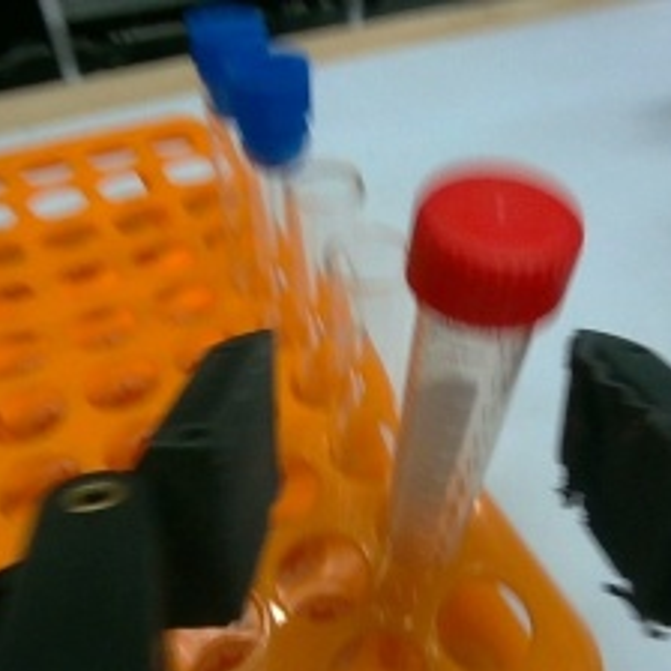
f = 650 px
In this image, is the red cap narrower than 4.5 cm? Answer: yes
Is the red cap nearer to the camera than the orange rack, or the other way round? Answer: the red cap
